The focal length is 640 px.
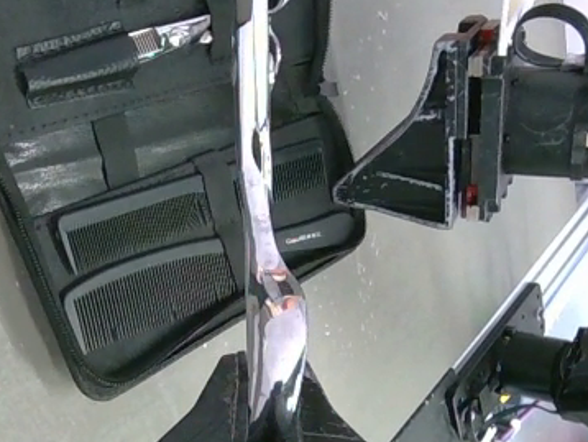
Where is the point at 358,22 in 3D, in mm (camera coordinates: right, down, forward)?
(42, -130, 440)

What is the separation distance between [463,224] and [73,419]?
1.280 feet

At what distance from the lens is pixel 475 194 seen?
0.349 metres

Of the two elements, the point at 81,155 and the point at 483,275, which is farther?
the point at 483,275

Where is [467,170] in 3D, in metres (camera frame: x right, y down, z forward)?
(0.091, -0.026, 0.346)

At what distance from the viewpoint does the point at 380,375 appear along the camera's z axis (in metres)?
0.496

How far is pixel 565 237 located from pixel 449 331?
278 millimetres

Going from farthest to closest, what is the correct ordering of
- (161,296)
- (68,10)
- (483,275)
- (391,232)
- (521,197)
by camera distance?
(521,197) > (483,275) > (391,232) > (161,296) > (68,10)

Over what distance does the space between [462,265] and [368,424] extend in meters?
0.175

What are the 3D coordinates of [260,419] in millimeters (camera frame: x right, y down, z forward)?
(-5, 32, 101)

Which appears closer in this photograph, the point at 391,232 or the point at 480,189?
the point at 480,189

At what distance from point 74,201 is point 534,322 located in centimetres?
56.0

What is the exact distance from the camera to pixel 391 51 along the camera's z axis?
47.1 centimetres

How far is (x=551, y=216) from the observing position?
28.70 inches

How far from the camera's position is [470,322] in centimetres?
60.5

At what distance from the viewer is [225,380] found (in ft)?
0.406

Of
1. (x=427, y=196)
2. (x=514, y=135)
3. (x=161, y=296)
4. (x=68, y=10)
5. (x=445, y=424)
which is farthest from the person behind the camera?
(x=445, y=424)

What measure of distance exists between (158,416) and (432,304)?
0.287m

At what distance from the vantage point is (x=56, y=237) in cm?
27.6

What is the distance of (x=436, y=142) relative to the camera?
1.152 feet

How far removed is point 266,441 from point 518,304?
62.0 cm

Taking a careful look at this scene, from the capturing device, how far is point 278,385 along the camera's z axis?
107mm
